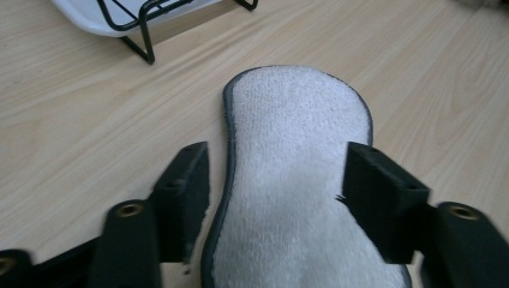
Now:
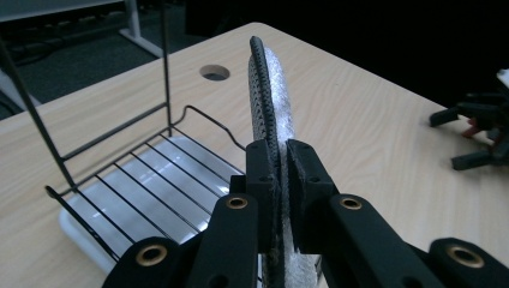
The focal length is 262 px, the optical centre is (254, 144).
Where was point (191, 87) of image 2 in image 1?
out of view
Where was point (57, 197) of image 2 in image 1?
out of view
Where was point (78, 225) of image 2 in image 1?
out of view
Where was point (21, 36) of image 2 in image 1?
out of view
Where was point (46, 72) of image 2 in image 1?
out of view
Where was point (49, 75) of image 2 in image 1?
out of view
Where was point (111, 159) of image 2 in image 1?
out of view
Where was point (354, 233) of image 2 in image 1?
on the gripper
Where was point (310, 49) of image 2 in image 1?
out of view
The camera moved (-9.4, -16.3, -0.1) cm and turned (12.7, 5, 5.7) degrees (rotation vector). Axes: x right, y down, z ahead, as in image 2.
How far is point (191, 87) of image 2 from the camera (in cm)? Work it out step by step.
In image 1: out of view, so can't triangulate
Depth: about 39.4 cm
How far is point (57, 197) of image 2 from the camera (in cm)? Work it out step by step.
In image 1: out of view, so can't triangulate
Depth: about 19.1 cm
